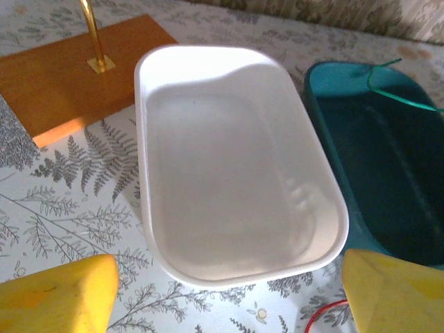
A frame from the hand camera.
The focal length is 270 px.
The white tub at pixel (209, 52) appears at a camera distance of 0.300 m.
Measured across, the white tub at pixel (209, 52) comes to 0.164 m.
